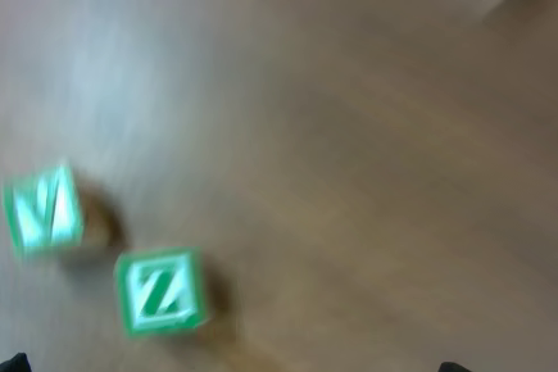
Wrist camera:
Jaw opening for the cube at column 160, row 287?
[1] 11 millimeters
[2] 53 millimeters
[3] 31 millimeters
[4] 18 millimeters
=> [3] 31 millimeters
